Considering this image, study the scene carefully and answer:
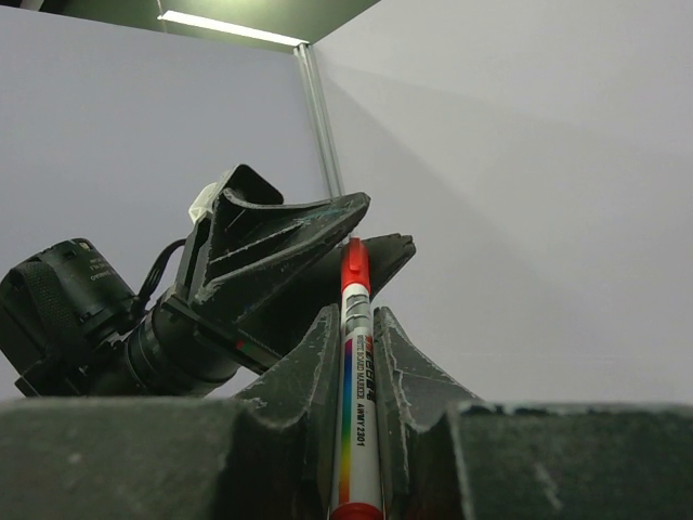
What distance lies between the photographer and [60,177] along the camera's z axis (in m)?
0.714

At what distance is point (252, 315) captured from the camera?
0.216 m

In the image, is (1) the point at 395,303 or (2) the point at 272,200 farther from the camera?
(1) the point at 395,303

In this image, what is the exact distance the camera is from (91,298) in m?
0.267

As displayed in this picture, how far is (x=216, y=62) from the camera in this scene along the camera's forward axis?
36.79 inches

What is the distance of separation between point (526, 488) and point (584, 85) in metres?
0.786

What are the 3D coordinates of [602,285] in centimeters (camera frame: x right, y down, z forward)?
(39.4, 3.9, 70.4)

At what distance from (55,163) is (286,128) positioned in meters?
0.449

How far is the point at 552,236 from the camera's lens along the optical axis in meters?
0.744

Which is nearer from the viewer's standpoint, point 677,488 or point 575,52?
point 677,488

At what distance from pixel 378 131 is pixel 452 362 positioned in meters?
0.489

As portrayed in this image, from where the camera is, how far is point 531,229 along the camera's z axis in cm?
76.9

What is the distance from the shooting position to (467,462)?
3.1cm

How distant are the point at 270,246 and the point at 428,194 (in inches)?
28.09

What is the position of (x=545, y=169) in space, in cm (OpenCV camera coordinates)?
(31.9, -14.5, 73.8)

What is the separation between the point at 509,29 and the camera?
74.6 cm

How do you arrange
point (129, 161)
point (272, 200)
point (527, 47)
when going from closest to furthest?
point (272, 200), point (527, 47), point (129, 161)
